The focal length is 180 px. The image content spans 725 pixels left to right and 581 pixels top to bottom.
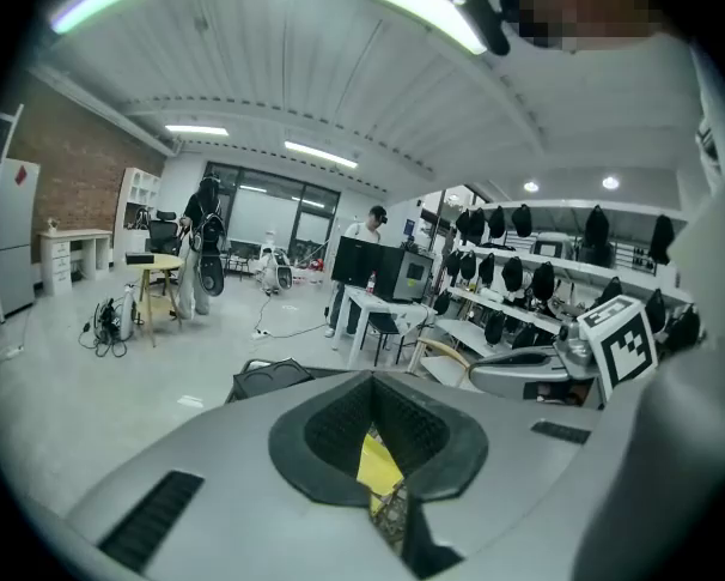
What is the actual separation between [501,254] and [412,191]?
3208 mm

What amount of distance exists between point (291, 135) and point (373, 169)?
5.788ft

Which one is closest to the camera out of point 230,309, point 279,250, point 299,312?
point 230,309

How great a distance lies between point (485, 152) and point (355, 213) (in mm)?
3271

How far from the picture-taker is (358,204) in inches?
174.51

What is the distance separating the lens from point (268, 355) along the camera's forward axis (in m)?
1.572

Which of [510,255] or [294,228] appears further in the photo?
[294,228]

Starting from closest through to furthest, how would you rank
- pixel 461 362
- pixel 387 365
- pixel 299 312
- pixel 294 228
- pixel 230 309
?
pixel 461 362, pixel 387 365, pixel 230 309, pixel 299 312, pixel 294 228

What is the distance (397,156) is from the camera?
250.6 cm

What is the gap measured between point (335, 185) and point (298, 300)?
302.2 cm

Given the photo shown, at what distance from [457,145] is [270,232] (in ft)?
12.263

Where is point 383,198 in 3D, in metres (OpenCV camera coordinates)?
(0.566, -2.511, 4.545)

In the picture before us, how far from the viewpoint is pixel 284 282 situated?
10.207 ft

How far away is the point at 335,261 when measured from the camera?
175.7 centimetres

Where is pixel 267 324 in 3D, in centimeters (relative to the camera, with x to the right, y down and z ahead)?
(-119.1, 42.7, 210.5)

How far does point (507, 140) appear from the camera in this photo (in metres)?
1.368

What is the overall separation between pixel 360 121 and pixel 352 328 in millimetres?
2851

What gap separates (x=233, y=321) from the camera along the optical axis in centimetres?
192.2

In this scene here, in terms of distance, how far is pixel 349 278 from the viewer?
1.771 meters

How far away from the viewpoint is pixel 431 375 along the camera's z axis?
1.771m

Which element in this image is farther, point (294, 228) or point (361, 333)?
point (294, 228)

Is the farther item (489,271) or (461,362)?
(489,271)

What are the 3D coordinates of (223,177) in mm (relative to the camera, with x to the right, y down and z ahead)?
(-3396, -2693, 3284)
